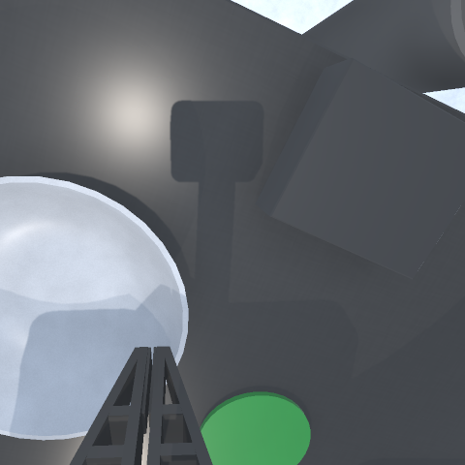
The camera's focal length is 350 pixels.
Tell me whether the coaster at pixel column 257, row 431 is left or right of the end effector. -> right
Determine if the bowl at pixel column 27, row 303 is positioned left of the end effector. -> yes
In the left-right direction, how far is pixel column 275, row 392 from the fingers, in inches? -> right by 3.2 inches
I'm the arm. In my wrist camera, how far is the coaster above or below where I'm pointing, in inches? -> down by 6.4 inches
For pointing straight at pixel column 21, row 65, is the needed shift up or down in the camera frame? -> up
